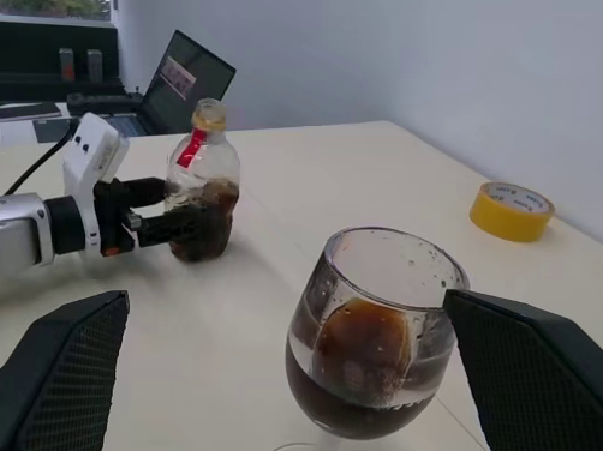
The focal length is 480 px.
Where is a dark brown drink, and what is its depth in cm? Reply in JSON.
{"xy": [219, 194], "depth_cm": 43.3}
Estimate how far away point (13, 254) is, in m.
0.370
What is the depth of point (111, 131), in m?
0.379
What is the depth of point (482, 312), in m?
0.088
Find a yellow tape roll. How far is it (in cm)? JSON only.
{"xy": [507, 211], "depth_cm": 55.5}
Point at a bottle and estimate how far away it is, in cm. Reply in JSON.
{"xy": [203, 167], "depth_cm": 42.0}
